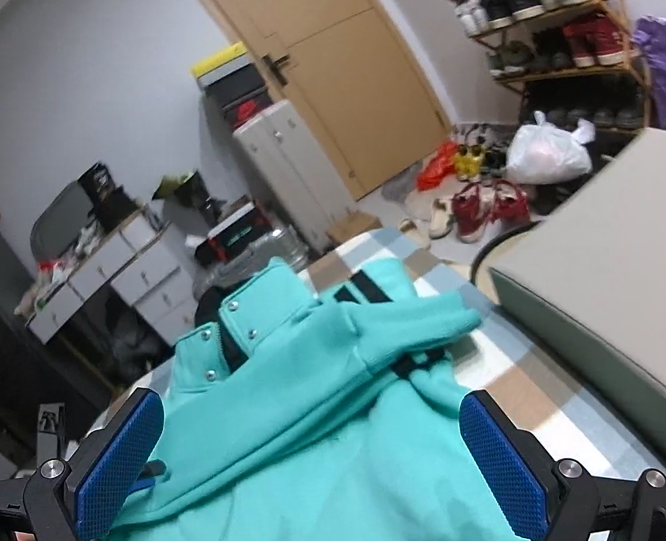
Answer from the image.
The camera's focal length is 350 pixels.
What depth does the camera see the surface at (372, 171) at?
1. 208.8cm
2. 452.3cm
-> 1
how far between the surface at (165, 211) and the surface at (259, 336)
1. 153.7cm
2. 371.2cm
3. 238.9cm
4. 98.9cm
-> 1
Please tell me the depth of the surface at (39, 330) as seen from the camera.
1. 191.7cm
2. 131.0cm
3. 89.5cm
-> 2
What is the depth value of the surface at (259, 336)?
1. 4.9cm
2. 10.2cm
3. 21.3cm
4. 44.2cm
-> 4
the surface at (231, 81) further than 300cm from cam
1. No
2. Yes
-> 1
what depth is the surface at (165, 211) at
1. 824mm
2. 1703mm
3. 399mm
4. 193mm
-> 2
